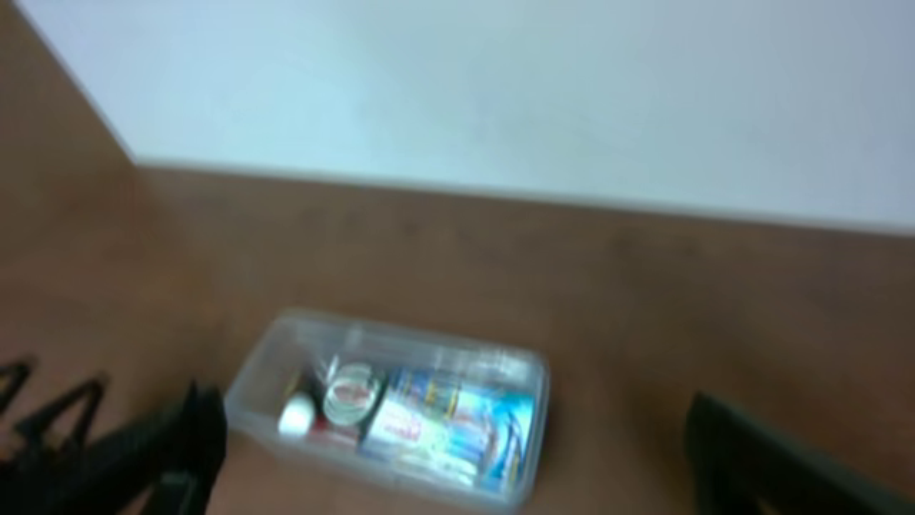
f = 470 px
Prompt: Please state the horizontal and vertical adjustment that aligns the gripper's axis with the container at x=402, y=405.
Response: 0.057 metres left, then 0.282 metres down

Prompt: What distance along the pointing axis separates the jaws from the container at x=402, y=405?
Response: approx. 0.314 metres

